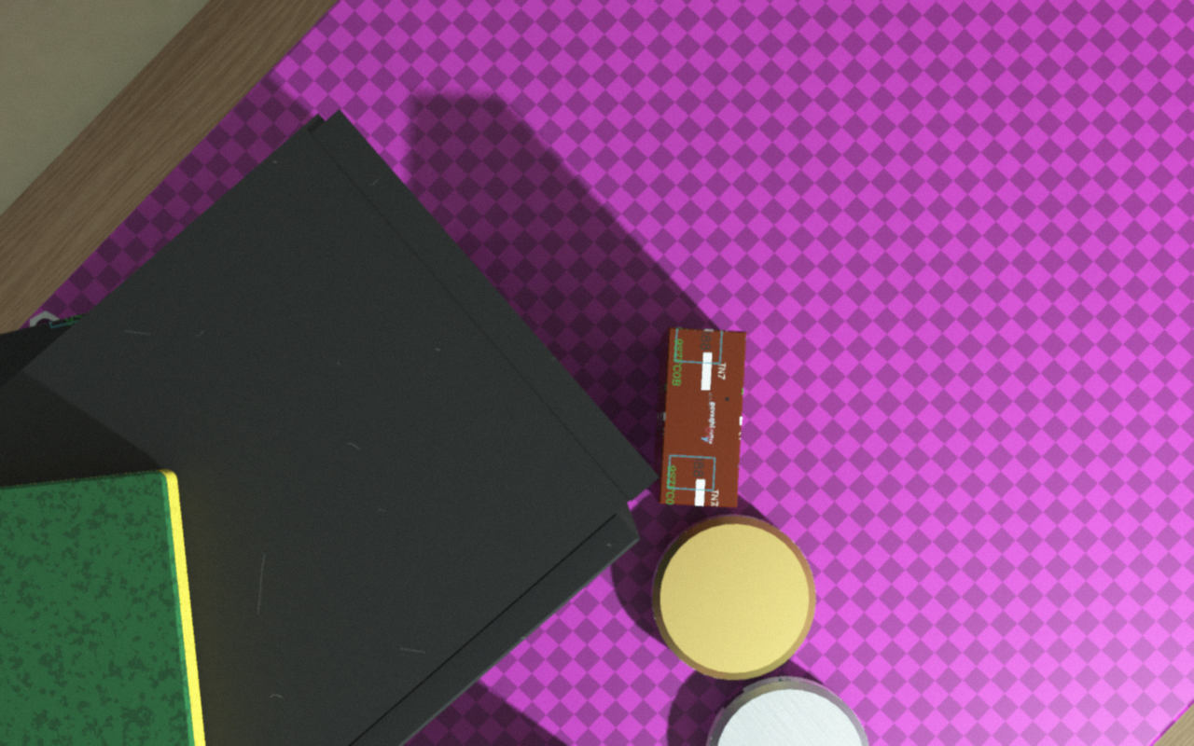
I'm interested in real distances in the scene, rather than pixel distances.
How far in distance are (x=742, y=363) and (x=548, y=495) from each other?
451mm

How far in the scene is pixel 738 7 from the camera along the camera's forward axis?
4.936ft

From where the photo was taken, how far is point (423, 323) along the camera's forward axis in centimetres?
90.1

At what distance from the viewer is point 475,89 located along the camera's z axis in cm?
150.4

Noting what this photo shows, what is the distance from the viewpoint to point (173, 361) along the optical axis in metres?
0.901

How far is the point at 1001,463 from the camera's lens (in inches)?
59.09

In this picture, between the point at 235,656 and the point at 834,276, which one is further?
the point at 834,276

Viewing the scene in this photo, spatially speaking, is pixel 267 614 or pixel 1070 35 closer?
pixel 267 614

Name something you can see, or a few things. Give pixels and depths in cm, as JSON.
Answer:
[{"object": "box", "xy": [699, 417], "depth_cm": 134.0}]

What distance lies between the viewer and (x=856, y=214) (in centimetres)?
150.3

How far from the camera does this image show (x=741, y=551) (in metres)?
1.465

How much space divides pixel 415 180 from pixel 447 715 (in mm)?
284

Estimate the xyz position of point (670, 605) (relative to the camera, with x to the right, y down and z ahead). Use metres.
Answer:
(0.038, 0.120, 1.465)

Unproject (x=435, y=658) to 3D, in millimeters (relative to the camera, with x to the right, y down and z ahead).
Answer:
(-51, 91, 899)

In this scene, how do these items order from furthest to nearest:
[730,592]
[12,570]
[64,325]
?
[730,592]
[64,325]
[12,570]

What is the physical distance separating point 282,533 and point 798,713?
613 mm

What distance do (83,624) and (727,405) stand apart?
1.709 feet

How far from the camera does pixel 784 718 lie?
146.4 cm
